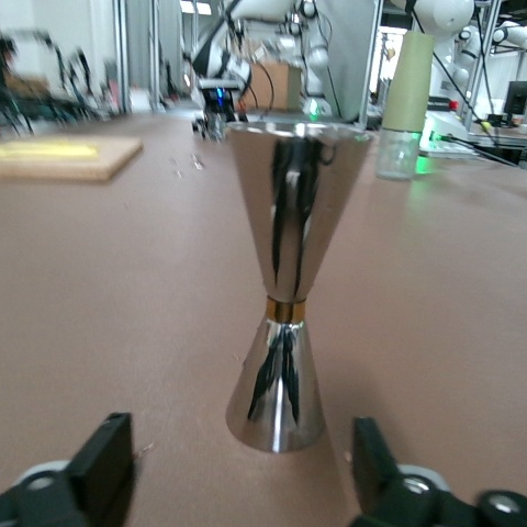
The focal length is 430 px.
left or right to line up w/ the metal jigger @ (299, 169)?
right
